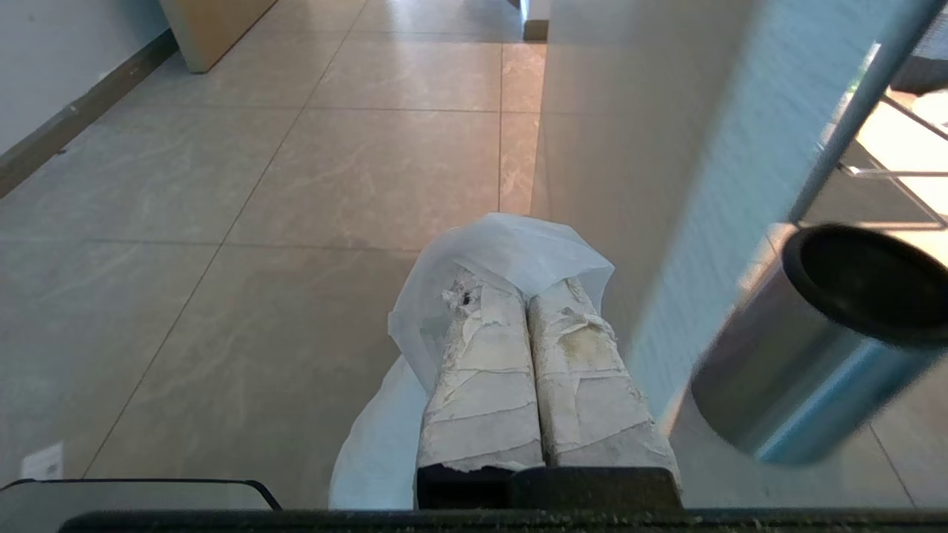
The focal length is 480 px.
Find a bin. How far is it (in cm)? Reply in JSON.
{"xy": [834, 334], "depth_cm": 56.5}
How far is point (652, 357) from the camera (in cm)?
25.0
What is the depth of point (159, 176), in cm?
127.8
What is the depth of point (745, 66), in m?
0.146
